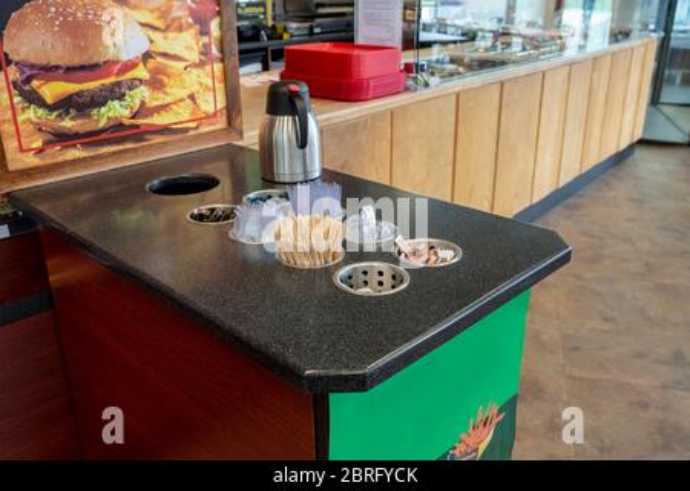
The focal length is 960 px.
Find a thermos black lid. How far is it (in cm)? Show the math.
Position in the image: (285, 97)
Opposite edges: (266, 109), (305, 86)
Apparent size = √((305 - 266)² + (109 - 86)²) = 45 px
Physical size ≈ 11.5 cm
Distance from the camera = focal length · physical size / apparent size = 960 · 11.5 / 45 = 245.3 cm
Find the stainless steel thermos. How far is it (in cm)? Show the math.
Position in the image: (289, 135)
Opposite edges: (287, 80), (290, 181)
Apparent size = √((290 - 287)² + (181 - 80)²) = 101 px
Physical size ≈ 25.3 cm
Distance from the camera = focal length · physical size / apparent size = 960 · 25.3 / 101 = 240.5 cm
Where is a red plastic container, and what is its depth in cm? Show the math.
Position in the image: (351, 86)
Opposite edges: (281, 79), (404, 88)
Apparent size = √((404 - 281)² + (88 - 79)²) = 123 px
Physical size ≈ 41.8 cm
Distance from the camera = focal length · physical size / apparent size = 960 · 41.8 / 123 = 326.2 cm
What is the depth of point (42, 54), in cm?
229.1
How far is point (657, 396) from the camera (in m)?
3.192
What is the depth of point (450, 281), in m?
1.895
